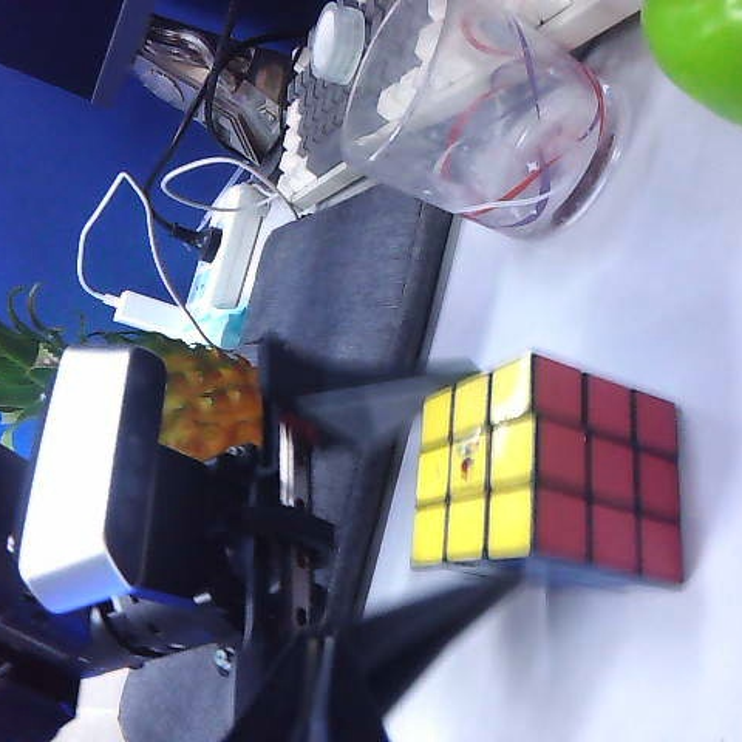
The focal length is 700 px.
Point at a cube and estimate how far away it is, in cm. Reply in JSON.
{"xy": [551, 470], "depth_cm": 19.4}
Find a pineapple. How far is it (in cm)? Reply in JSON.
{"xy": [3, 362], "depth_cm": 37.3}
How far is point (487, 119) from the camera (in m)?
0.256
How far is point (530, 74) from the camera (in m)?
0.258
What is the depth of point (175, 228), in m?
0.763
